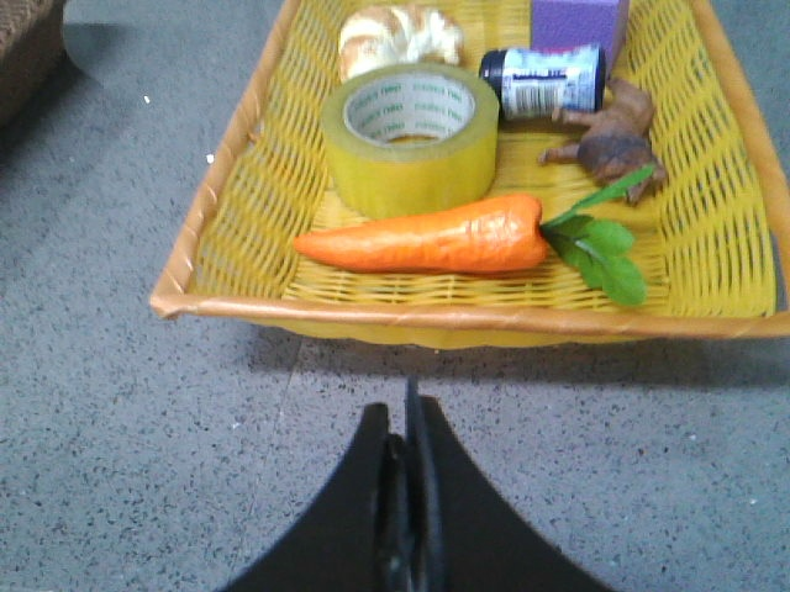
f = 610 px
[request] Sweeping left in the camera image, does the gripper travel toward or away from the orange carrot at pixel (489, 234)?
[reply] away from
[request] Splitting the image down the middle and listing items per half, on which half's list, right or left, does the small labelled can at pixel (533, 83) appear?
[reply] right
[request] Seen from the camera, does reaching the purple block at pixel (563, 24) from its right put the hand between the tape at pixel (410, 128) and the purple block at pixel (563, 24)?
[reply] no
